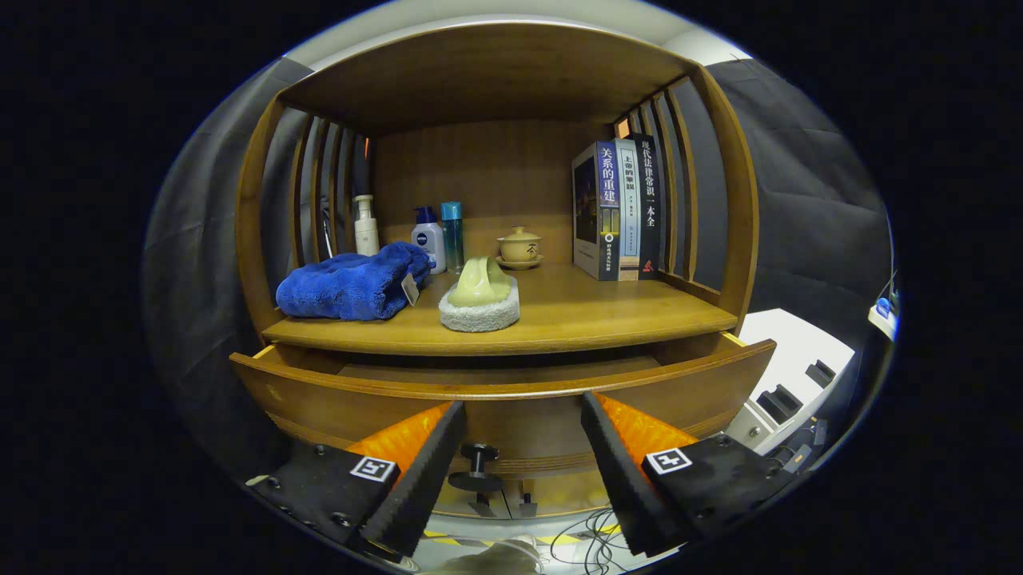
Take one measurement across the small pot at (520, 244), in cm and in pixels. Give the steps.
Actual size ~ 7.1 cm
Opposite edges: (499, 243), (539, 243)
Size in pixels = 539 - 499 = 40 px
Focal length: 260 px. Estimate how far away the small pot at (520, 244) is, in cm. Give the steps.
Distance = focal length * actual size / size in pixels = 260 * 7.1 / 40 = 46.1 cm
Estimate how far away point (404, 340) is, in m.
0.21
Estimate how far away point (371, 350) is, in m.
0.20
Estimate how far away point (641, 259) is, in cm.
37.0
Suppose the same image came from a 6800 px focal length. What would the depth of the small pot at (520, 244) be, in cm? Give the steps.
Distance = focal length * actual size / size in pixels = 6800 * 7.1 / 40 = 1207.0 cm
